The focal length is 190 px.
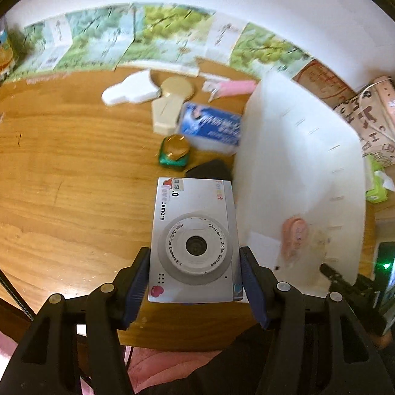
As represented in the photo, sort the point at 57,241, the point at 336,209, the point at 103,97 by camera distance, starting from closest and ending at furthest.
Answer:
the point at 57,241, the point at 103,97, the point at 336,209

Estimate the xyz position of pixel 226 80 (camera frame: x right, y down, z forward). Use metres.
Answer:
(0.057, -0.221, 0.301)

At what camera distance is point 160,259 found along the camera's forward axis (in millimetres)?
103

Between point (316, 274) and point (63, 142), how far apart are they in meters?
0.486

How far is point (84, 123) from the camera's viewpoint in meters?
0.231

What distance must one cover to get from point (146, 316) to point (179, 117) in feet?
0.903

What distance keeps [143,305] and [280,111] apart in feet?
1.269

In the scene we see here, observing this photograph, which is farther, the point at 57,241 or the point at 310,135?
the point at 310,135

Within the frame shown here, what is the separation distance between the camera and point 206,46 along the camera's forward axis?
29.7 cm

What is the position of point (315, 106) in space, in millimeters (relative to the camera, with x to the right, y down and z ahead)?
(207, -160, 252)

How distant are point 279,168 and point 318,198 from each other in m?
0.106

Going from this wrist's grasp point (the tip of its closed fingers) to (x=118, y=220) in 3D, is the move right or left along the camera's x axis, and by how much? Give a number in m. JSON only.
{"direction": "left", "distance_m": 0.099}

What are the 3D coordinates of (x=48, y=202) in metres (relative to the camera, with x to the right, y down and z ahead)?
(-0.211, 0.005, 0.203)

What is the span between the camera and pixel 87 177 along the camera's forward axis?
222 millimetres

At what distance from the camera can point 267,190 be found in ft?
0.911

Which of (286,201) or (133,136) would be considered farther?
(286,201)

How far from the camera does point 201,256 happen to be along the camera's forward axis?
0.335 feet

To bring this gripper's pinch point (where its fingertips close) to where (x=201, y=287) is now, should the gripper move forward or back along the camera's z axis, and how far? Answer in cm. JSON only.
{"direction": "back", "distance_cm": 3.0}

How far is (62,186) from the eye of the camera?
0.694 feet

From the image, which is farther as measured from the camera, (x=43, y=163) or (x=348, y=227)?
(x=348, y=227)

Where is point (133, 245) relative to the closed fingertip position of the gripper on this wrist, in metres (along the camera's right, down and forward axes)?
(-0.079, 0.023, 0.094)

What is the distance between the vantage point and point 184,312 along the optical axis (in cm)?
22.3

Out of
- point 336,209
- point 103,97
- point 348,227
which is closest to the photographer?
point 103,97

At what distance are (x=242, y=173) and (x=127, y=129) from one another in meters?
0.172

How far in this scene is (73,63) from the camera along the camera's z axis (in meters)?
0.240

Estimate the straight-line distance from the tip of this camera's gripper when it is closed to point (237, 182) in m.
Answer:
0.125

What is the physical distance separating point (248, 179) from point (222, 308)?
0.608 ft
